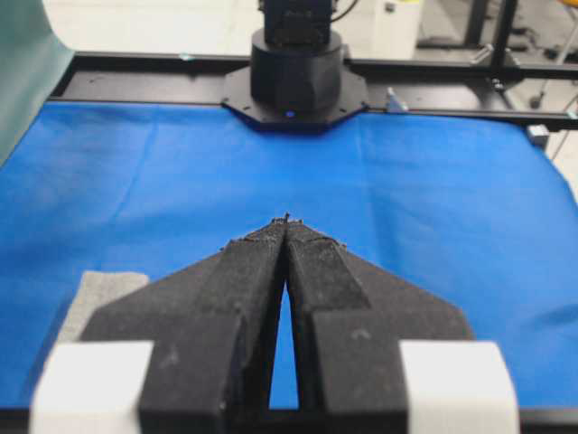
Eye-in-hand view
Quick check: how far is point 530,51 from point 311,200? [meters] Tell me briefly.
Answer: 3.030 m
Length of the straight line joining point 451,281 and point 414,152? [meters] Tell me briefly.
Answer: Close to 0.607 m.
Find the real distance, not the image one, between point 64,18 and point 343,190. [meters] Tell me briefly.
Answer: Roughly 2.318 m.
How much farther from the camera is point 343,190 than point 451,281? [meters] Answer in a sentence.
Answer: Depth difference is 0.514 m.
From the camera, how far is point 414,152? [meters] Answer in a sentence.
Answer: It's 0.710 m away.
